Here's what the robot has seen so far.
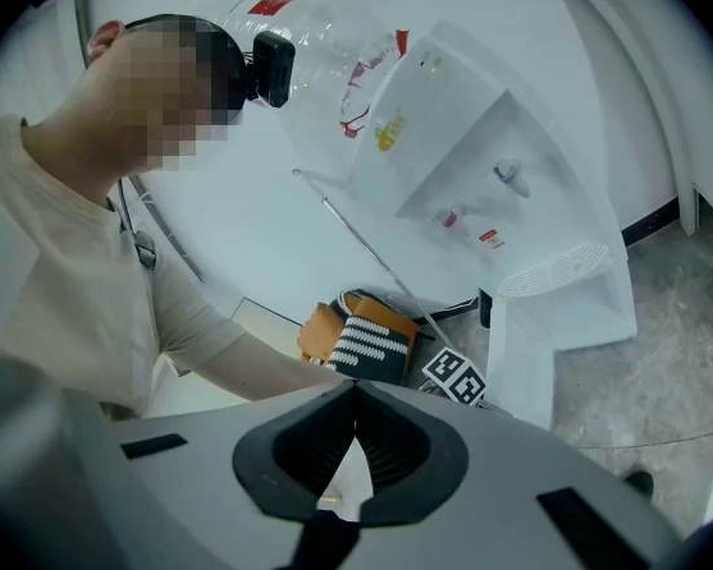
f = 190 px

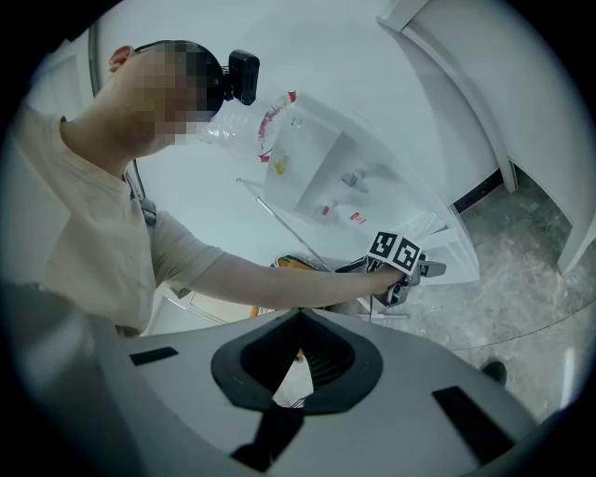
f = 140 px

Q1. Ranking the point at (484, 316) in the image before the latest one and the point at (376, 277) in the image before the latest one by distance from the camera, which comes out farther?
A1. the point at (376, 277) in the image before the latest one

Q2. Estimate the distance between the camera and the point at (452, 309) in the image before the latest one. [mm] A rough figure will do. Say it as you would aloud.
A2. one thousand fifty-five millimetres

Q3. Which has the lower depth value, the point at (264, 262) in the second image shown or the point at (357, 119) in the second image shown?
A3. the point at (357, 119) in the second image shown

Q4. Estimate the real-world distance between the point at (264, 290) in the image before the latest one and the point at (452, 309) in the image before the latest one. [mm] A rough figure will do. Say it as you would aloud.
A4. one thousand nine hundred seventeen millimetres

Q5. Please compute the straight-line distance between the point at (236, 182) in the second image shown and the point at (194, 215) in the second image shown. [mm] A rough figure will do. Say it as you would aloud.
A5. eight hundred thirty-six millimetres

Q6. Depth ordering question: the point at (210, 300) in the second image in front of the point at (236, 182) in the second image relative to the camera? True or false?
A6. false

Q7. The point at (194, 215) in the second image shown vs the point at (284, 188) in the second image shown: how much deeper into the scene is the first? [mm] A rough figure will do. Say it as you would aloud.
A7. eight hundred seventy-six millimetres

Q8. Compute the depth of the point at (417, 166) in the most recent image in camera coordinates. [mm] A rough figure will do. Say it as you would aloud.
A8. two hundred thirteen millimetres

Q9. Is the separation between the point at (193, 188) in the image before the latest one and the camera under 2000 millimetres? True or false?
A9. true

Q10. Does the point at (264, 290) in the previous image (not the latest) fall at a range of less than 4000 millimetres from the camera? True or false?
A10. true

